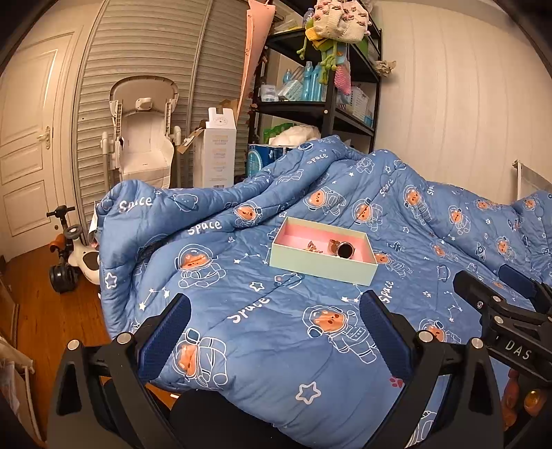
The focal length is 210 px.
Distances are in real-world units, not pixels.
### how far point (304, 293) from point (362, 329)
11.1 cm

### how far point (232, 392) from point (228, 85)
195.6 cm

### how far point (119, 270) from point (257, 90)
109.3 cm

